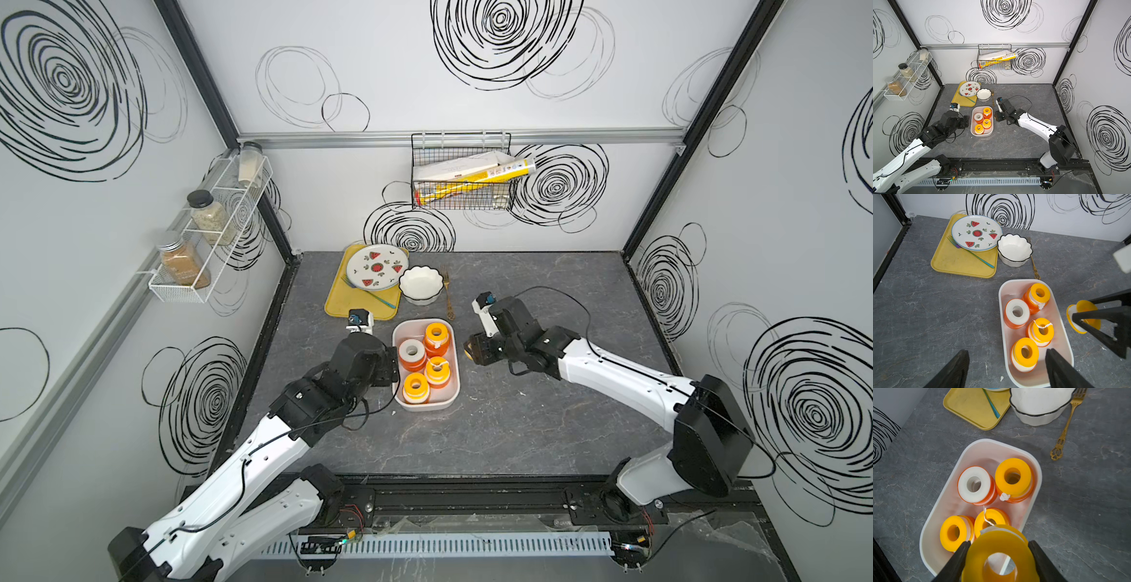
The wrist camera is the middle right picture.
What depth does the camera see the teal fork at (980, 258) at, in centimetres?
42.0 centimetres
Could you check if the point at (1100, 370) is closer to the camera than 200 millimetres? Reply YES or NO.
NO
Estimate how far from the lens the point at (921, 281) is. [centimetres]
36.0 centimetres
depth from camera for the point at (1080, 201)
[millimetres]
474 millimetres
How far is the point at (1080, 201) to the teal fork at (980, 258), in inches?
20.2 inches
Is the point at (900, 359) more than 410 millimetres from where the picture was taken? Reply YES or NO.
NO
